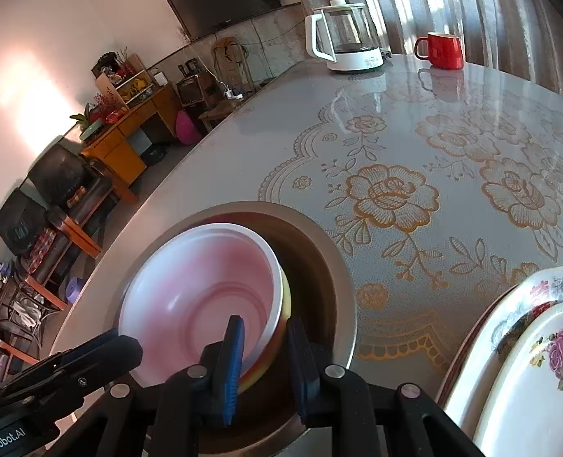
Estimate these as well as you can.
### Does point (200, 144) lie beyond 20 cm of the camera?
Yes

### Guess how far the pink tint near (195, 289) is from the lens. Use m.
The pink tint near (195, 289) sits about 0.179 m away.

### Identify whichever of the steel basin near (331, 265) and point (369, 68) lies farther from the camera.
Point (369, 68) is further.

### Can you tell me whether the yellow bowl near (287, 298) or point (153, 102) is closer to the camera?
Closer: the yellow bowl near (287, 298)

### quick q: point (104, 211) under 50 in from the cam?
No

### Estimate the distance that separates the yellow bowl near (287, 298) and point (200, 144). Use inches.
I get 15.7 in.

